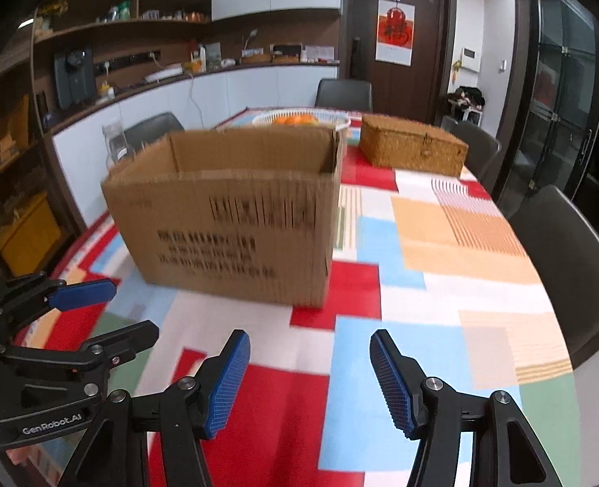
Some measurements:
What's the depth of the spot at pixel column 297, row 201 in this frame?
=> approx. 17.1 centimetres
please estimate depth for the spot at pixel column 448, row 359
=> approx. 20.3 centimetres
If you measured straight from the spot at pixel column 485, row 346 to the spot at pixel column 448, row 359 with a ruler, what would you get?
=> approx. 5.6 centimetres
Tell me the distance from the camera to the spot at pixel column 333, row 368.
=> approx. 20.8 centimetres
